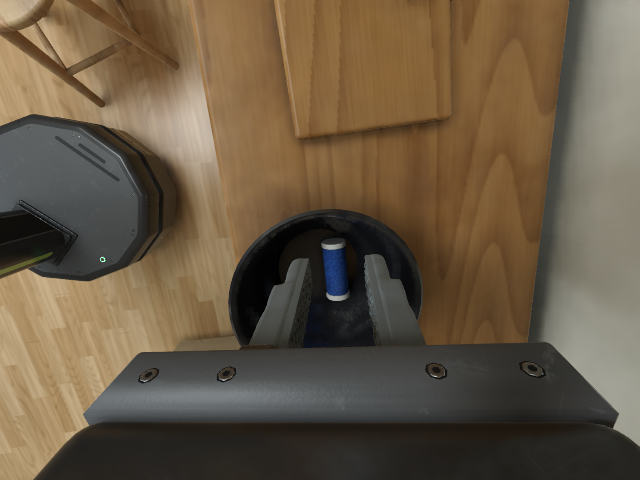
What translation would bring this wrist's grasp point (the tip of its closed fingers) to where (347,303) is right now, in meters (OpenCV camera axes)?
(0.017, 0.045, 0.115)

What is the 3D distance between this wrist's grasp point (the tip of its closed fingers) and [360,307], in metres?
0.120

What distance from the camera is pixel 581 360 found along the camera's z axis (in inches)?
11.32

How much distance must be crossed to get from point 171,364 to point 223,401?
2.2cm

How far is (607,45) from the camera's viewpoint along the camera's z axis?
233 millimetres

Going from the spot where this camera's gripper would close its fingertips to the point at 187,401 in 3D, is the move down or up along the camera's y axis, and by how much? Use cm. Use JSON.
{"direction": "down", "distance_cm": 1.8}

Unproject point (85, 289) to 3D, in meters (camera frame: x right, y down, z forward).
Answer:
(-1.003, 0.212, 1.186)

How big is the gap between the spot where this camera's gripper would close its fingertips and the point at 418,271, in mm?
69

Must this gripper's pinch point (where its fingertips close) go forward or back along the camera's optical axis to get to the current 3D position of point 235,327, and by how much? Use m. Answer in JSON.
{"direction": "forward", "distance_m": 0.033}

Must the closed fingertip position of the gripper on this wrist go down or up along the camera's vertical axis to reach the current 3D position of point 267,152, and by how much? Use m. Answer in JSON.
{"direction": "up", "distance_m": 0.097}

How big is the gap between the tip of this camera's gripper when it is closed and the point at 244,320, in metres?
0.091

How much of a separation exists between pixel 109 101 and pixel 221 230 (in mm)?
608

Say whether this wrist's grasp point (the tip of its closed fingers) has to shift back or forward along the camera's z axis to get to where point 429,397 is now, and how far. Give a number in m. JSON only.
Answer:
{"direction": "back", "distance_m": 0.104}

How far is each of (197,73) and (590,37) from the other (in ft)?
3.694

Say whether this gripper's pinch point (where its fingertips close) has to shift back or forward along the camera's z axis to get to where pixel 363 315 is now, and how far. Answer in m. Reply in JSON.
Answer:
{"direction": "forward", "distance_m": 0.100}

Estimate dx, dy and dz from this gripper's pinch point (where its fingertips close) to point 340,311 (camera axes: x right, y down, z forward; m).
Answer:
(0.010, 0.053, 0.114)

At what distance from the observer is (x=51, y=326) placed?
47.77 inches

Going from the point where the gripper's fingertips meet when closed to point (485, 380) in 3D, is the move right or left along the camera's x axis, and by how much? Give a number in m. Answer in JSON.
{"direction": "right", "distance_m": 0.026}

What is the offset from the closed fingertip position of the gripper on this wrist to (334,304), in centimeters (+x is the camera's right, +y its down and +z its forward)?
(0.4, 4.7, 11.9)

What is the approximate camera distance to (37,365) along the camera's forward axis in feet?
4.112
